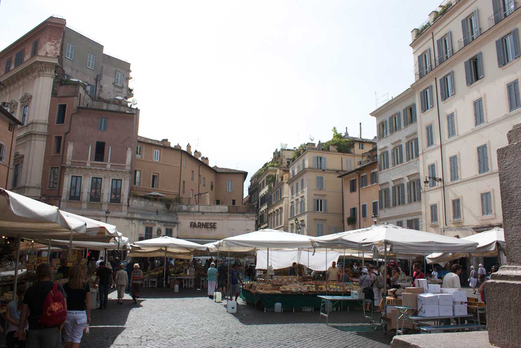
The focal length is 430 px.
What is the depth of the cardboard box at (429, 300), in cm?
810.2
